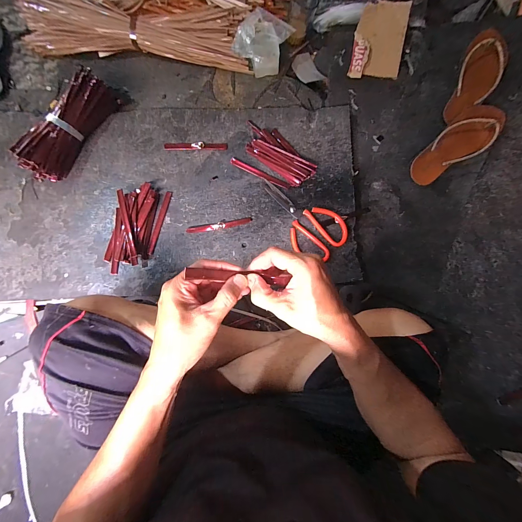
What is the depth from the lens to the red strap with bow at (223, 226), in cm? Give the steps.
Opposite edges: (185, 231), (252, 220)
Actual span parallel to the image plane ≈ 15.1 cm
Span in the image = sqrt((252 - 185)^2 + (231 - 220)^2) = 68 px
Focal length ≈ 250 px
Distance from the camera = focal length * actual span / span in the image = 250 * 15.1 / 68 = 55.5 cm
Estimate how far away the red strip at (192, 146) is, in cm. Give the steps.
Opposite edges: (163, 145), (227, 146)
Actual span parallel to the image plane ≈ 14.7 cm
Span in the image = sqrt((227 - 163)^2 + (146 - 145)^2) = 64 px
Distance from the camera = focal length * actual span / span in the image = 250 * 14.7 / 64 = 57.4 cm
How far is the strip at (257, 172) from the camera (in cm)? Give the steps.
Opposite edges: (230, 160), (288, 188)
Actual span parallel to the image plane ≈ 14.9 cm
Span in the image = sqrt((288 - 230)^2 + (188 - 160)^2) = 64 px
Distance from the camera = focal length * actual span / span in the image = 250 * 14.9 / 64 = 58.2 cm
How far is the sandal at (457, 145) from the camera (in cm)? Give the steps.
Opposite edges: (418, 185), (497, 108)
Actual span parallel to the image plane ≈ 25.2 cm
Span in the image = sqrt((497 - 418)^2 + (185 - 108)^2) = 110 px
Distance from the camera = focal length * actual span / span in the image = 250 * 25.2 / 110 = 57.3 cm
